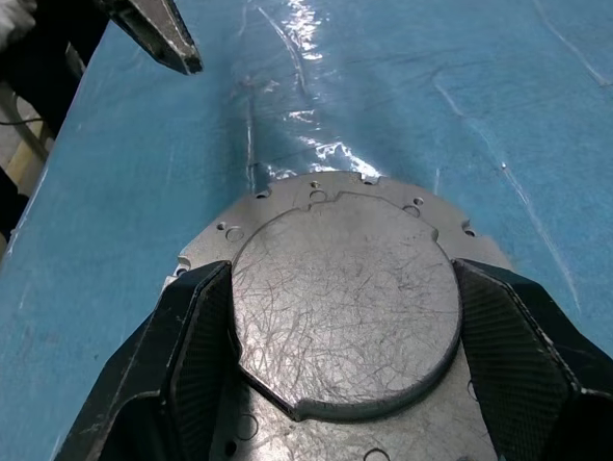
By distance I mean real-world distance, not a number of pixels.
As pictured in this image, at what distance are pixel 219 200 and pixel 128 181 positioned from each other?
6.1 cm

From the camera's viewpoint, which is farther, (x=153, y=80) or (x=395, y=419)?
(x=153, y=80)

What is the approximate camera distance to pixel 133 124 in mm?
260

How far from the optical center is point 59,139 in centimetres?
26.8

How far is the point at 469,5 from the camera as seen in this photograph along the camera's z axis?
0.922 feet

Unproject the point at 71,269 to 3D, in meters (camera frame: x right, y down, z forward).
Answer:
(-0.110, 0.018, 0.189)

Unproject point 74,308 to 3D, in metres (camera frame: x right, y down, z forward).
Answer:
(-0.100, 0.034, 0.174)

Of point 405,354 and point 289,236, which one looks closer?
point 405,354

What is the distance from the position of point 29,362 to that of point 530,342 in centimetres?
17.8

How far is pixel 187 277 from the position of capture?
0.293ft

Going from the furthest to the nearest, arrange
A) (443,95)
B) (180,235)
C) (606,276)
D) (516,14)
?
(516,14)
(443,95)
(180,235)
(606,276)

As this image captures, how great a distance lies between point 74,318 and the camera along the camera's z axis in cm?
17.1

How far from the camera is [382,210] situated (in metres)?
0.11

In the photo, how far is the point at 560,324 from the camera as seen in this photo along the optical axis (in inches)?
2.79

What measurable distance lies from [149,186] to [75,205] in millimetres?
43

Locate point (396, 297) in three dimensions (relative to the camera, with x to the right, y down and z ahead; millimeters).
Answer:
(21, 15, 96)

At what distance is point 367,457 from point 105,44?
1.283 ft

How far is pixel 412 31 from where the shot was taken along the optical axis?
10.67 inches

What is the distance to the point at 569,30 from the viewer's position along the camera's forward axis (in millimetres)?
243

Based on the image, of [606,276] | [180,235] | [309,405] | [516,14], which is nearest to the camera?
[309,405]

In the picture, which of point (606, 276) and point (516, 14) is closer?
point (606, 276)

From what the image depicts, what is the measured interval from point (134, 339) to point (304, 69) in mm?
231

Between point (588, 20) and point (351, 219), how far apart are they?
23.6cm
